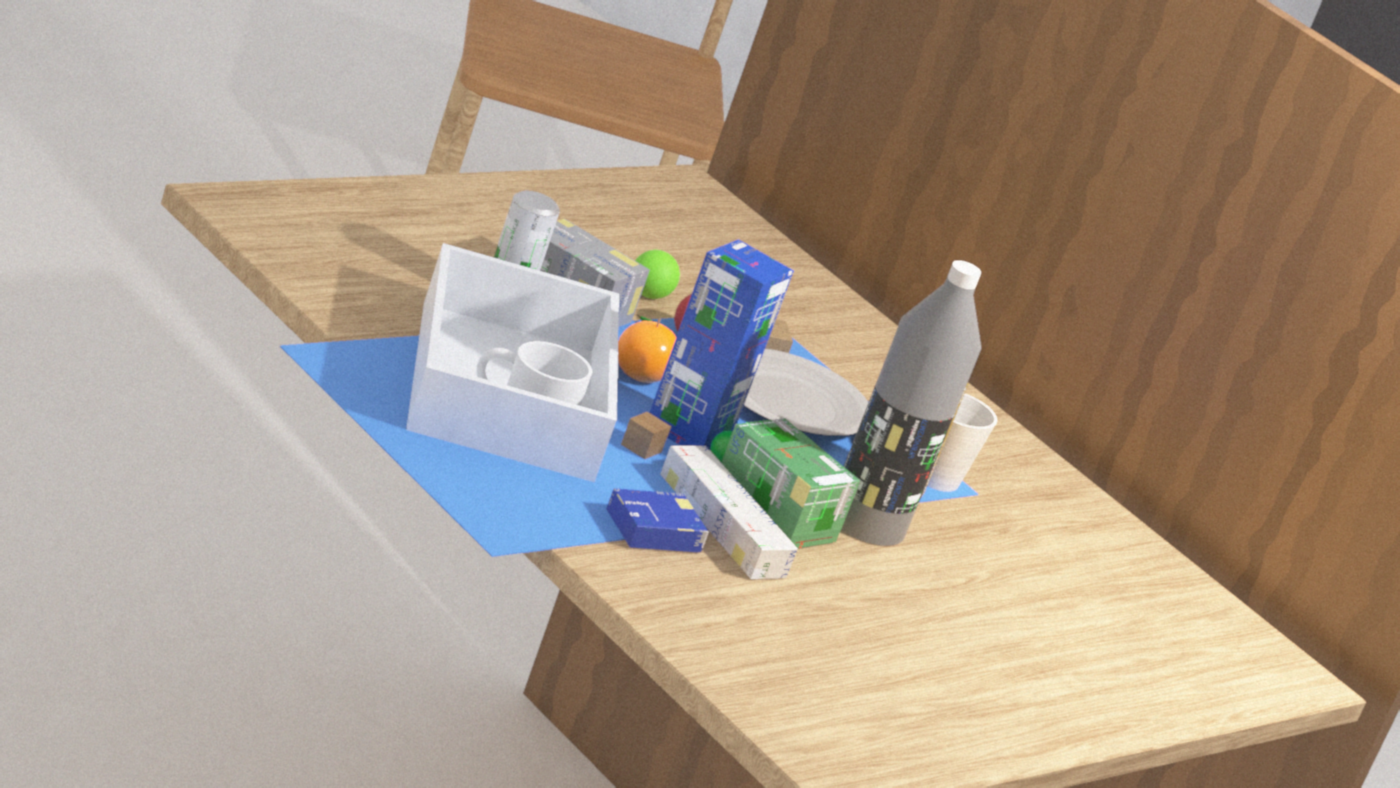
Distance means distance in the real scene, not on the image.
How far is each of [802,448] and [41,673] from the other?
1322 mm

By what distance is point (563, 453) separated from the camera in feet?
11.402

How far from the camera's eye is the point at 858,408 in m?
3.812

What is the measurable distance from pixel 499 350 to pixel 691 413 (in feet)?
0.734

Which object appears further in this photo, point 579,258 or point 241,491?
point 241,491

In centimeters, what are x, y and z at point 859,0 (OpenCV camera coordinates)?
(19.4, -47.9, 414.3)

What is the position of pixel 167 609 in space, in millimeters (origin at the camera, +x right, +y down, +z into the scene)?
(-722, 292, 4620)

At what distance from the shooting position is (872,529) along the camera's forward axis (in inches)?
140.13

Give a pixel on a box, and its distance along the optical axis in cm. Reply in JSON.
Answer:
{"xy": [791, 480], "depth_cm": 348.1}

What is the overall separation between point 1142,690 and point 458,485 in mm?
729

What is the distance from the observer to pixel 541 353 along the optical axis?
355.6 centimetres

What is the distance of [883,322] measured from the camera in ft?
13.383

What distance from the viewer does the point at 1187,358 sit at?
3807mm

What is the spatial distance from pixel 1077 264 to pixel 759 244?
0.440 meters

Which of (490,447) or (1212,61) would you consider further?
(1212,61)

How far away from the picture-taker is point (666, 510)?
343.0 cm

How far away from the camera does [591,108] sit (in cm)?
542.0

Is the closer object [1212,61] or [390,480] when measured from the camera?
[1212,61]
